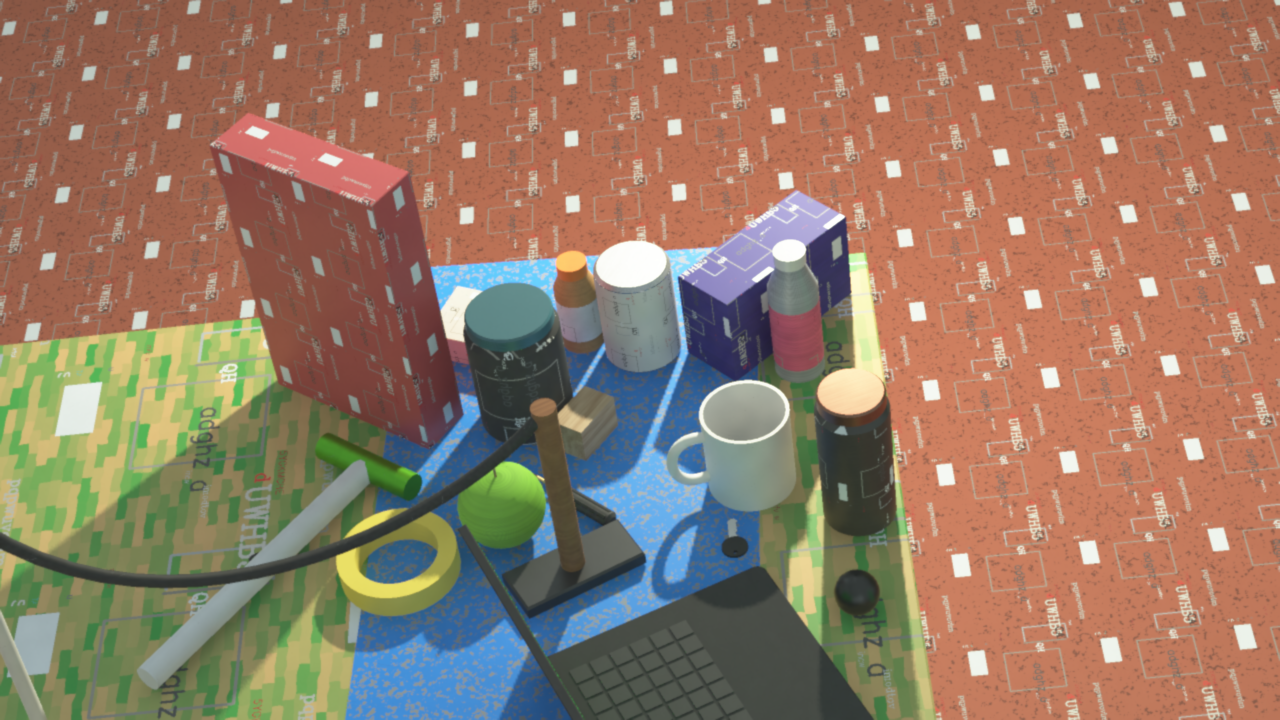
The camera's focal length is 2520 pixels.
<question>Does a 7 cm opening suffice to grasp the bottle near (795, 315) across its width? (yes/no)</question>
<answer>Yes.</answer>
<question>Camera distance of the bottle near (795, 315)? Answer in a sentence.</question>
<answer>It's roughly 233 cm from the lens.</answer>
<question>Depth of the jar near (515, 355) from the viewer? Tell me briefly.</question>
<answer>Roughly 228 cm from the viewpoint.</answer>
